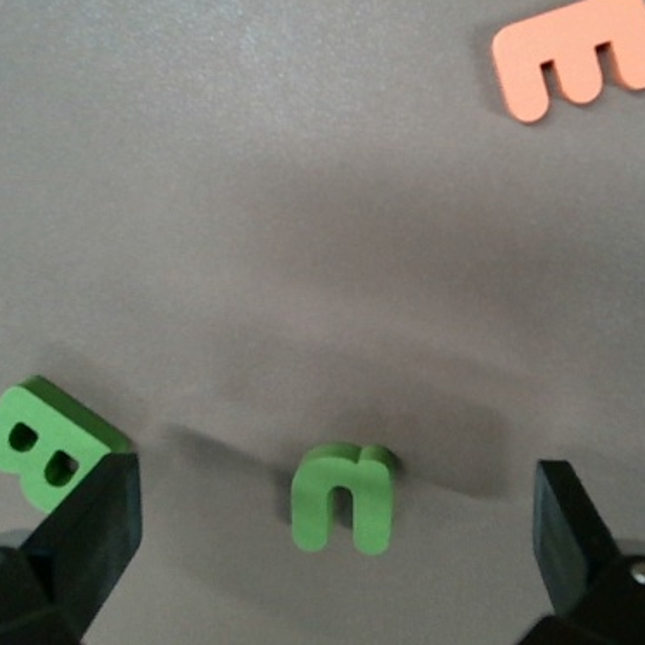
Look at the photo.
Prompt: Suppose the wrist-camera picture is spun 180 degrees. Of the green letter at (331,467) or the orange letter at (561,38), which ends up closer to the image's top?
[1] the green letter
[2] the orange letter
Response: 1

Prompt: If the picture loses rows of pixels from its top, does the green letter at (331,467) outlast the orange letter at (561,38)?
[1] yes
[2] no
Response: 1

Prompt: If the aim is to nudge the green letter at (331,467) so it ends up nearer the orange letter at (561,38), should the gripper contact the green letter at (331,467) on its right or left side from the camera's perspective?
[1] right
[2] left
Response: 2

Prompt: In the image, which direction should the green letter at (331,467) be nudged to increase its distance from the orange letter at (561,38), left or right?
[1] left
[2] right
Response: 1

